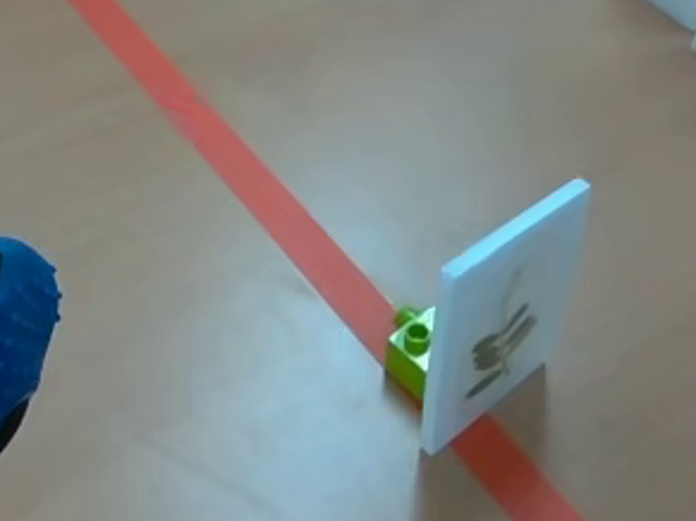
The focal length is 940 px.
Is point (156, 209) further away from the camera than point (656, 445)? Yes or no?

Yes.

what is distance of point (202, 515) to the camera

31.0 cm.

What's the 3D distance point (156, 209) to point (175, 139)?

4.1 cm.

